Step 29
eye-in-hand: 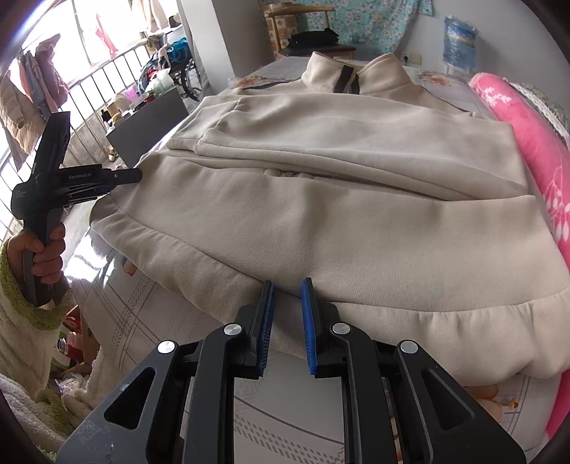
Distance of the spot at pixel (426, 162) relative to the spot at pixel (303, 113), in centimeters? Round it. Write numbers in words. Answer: sixteen centimetres
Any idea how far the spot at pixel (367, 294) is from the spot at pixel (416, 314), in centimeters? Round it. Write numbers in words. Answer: three centimetres
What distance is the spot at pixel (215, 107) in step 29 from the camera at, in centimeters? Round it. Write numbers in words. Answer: twenty-eight centimetres
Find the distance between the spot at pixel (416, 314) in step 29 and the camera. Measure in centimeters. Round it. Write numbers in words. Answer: ten centimetres
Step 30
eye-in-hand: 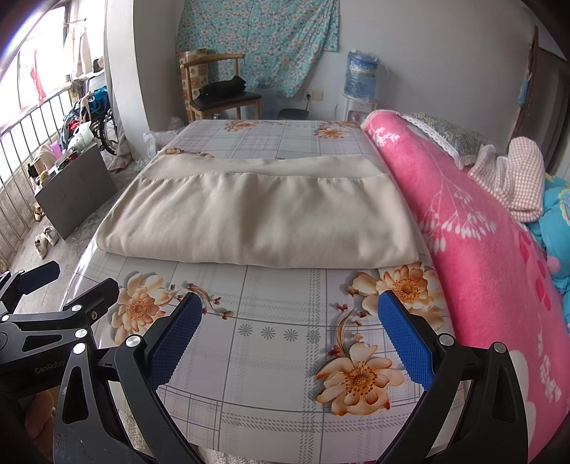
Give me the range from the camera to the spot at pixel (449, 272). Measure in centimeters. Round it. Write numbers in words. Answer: twenty-seven centimetres
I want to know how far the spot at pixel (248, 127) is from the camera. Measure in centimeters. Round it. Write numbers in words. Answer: sixty centimetres
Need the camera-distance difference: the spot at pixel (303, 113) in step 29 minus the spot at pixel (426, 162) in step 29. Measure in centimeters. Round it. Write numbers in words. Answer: ten centimetres
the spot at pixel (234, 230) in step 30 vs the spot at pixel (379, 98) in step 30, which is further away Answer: the spot at pixel (379, 98) in step 30
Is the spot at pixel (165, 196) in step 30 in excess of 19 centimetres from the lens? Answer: yes
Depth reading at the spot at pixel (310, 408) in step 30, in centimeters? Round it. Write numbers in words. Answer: sixteen centimetres
